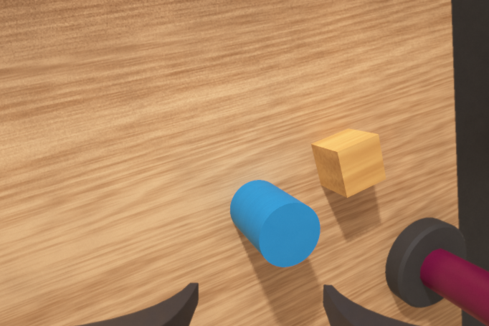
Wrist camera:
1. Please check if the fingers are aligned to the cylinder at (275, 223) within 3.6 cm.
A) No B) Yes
B
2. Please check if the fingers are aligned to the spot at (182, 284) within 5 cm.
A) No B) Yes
A
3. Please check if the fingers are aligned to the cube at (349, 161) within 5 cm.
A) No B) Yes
A
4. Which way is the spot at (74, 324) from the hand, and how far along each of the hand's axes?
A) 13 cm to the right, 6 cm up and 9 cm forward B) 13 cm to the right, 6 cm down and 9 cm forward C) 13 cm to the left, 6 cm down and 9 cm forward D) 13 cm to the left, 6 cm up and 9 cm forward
C
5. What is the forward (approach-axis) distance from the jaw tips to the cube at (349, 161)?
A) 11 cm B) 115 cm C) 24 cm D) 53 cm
A
